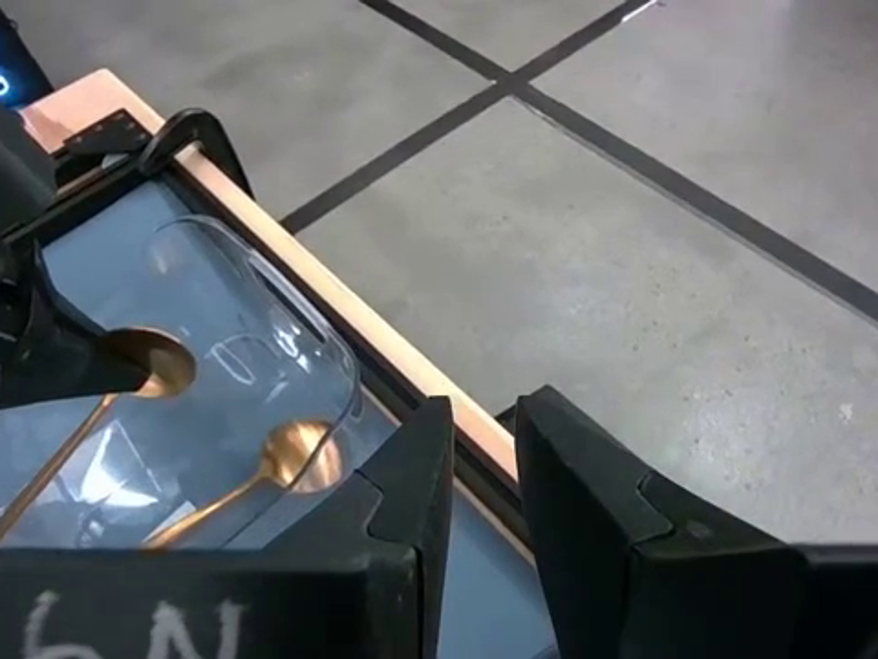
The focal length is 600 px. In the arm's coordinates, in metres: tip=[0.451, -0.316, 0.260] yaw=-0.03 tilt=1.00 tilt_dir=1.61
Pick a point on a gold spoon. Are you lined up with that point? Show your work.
Gold spoon: at (293, 460)
Where the gripper would land, going straight down: (505, 642)
Offset right in the picture ≈ -0.120 m
Offset up in the picture ≈ 0.094 m
Picture right, in the arm's axes = (cos(yaw), sin(yaw)) = (cos(-0.03), sin(-0.03)) = (1.000, -0.030)
Picture up, in the arm's axes = (-sin(yaw), cos(yaw)) = (0.030, 1.000)
Move = offset right × picture right + offset up × picture up = -0.120 × (1.000, -0.030) + 0.094 × (0.030, 1.000) = (-0.117, 0.098) m
Goal = tip + move = (0.451, -0.316) + (-0.117, 0.098) = (0.334, -0.218) m
Distance to move = √((-0.117)² + 0.098²) = 0.153 m
Lined up (within 0.02 m)? 0.153 ≥ 0.02, so no
